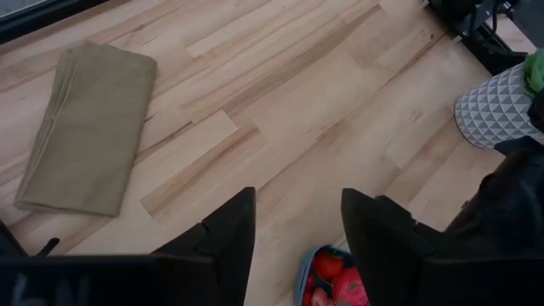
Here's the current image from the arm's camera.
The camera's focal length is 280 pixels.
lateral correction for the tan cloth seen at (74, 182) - left
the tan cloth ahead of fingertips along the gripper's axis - 22.0cm
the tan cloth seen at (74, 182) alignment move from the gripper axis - 26.7cm left, 9.7cm down
